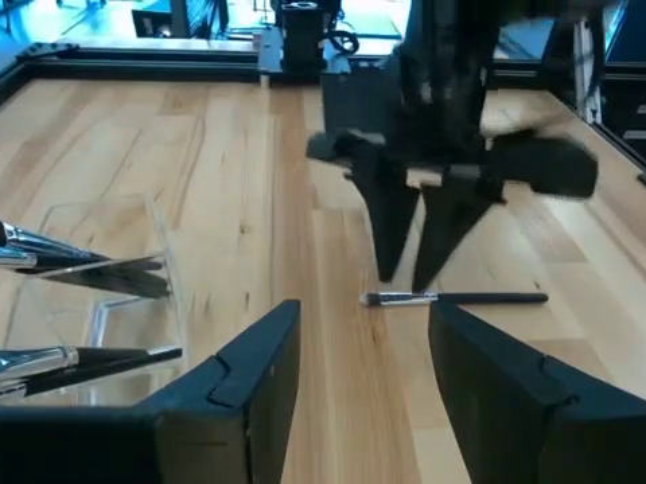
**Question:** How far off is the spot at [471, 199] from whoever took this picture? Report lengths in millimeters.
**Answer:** 241

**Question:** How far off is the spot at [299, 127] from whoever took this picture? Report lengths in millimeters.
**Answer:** 504

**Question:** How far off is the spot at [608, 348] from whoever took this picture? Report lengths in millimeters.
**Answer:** 283

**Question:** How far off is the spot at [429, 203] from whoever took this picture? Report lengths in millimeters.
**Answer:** 251

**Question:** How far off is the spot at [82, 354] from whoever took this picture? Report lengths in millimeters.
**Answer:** 198

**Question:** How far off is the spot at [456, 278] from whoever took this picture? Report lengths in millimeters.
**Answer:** 328

